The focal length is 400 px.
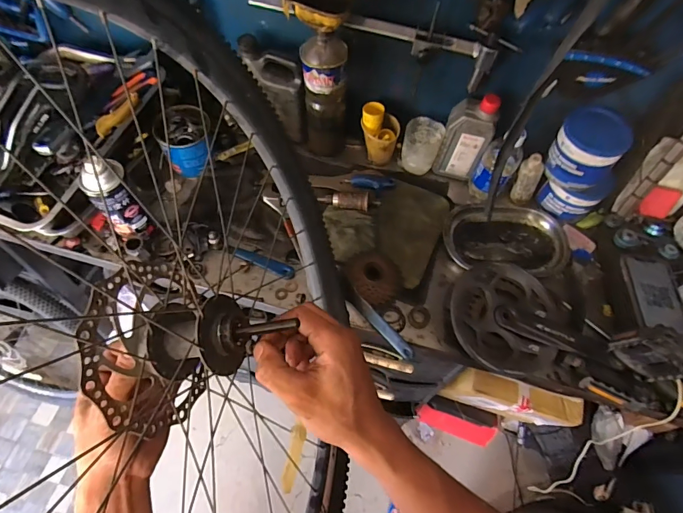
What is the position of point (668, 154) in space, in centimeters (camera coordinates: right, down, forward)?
(50.4, -15.7, 61.2)

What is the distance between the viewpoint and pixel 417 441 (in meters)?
1.35

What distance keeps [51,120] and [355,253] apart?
1.770ft

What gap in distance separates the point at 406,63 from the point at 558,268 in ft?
1.46

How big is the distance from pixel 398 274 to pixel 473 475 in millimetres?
983

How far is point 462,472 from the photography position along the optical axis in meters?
1.31

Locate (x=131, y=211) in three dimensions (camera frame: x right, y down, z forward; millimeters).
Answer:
(-332, -71, 628)

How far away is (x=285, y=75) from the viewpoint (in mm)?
703

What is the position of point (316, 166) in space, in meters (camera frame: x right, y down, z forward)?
(-0.049, -0.178, 0.791)

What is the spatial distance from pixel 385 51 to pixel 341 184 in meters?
0.24

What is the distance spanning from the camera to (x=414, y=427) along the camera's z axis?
1352 millimetres

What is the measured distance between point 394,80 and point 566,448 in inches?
40.50

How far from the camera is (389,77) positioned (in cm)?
68.7

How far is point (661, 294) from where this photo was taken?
2.122 ft

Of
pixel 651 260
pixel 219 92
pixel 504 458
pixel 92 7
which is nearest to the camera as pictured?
pixel 92 7

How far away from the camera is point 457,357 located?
0.63m

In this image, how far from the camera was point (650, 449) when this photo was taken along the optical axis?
99.2 centimetres

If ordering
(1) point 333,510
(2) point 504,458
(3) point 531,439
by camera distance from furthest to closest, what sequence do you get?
(2) point 504,458 > (3) point 531,439 > (1) point 333,510

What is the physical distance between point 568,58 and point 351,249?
0.43 m

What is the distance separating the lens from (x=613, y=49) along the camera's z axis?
53.6 centimetres

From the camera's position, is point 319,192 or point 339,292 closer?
point 339,292

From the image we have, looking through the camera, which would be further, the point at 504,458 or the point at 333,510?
the point at 504,458

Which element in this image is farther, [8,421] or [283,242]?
[8,421]
